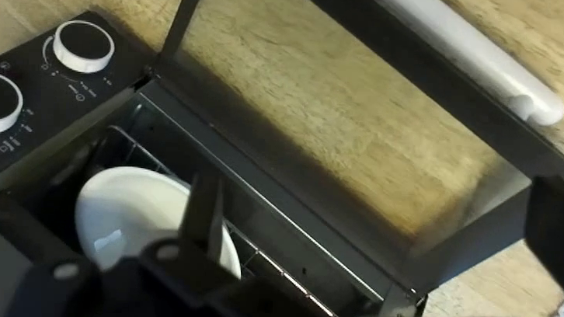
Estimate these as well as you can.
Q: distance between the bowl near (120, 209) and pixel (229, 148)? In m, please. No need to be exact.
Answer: 0.10 metres
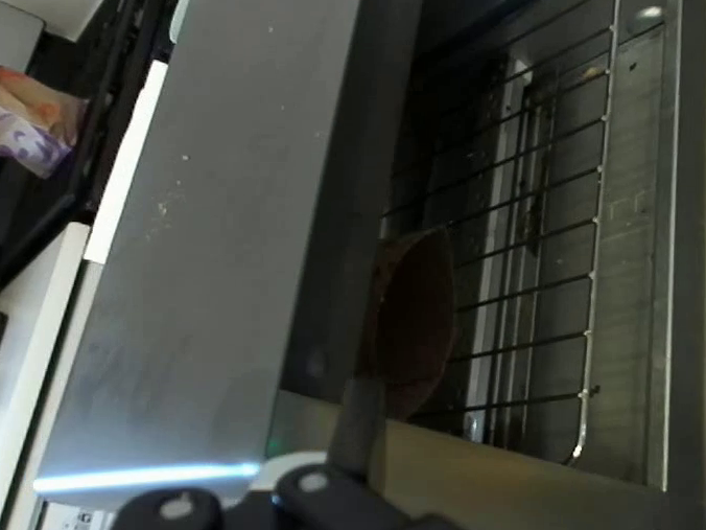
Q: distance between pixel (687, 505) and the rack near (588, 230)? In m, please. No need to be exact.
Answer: 0.16 metres
